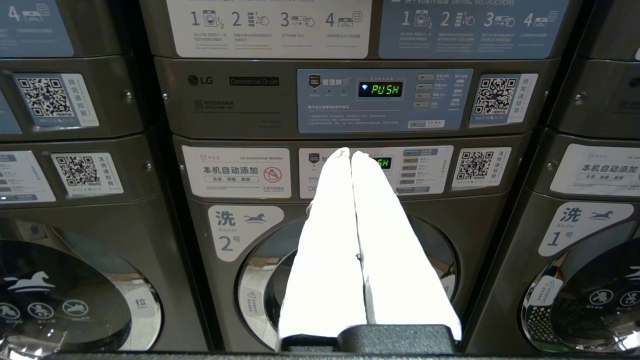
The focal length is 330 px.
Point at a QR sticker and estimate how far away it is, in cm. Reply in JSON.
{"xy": [496, 90], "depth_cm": 54.8}
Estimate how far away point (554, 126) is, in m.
0.614
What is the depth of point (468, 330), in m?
0.947
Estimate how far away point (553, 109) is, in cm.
60.9
